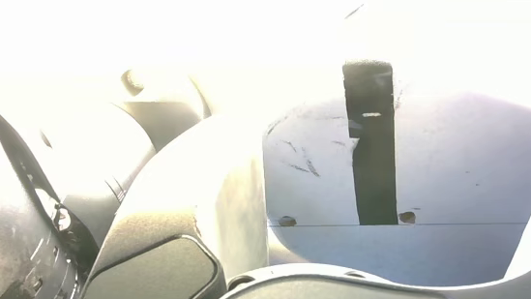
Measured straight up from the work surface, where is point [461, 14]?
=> 0.0 cm
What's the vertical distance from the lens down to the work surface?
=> 15.8 cm
